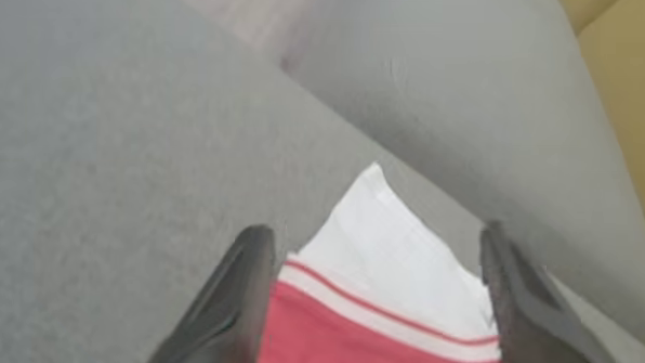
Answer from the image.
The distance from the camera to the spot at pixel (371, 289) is 11.5 inches.
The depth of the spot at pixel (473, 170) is 22.8 inches.
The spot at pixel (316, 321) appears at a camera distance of 10.1 inches.
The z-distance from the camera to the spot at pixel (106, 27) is 12.3 inches.
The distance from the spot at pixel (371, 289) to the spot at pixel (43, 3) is 9.5 inches.
